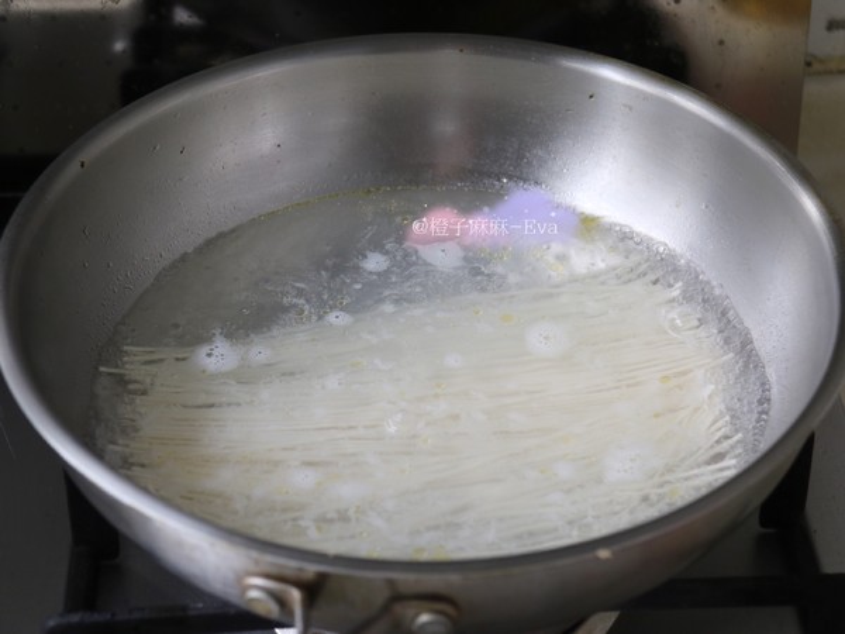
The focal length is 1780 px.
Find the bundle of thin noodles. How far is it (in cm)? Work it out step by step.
Pixel: (440, 420)
Edge pixels: (107, 443), (721, 398)
Span in the image = √((721 - 107)² + (443 - 398)²) = 616 px
Actual span ≈ 20.9 cm
Depth = focal length · actual span / span in the image = 1780 · 20.9 / 616 = 60.4 cm
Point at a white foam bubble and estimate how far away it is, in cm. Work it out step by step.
Pixel: (630, 462)
Edge pixels: (603, 468), (656, 455)
Span in the image = √((656 - 603)² + (468 - 455)²) = 55 px
Actual span ≈ 1.8 cm
Depth = focal length · actual span / span in the image = 1780 · 1.8 / 55 = 58.3 cm
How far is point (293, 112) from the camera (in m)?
0.676
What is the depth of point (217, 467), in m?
0.587
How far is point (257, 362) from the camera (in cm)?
62.6
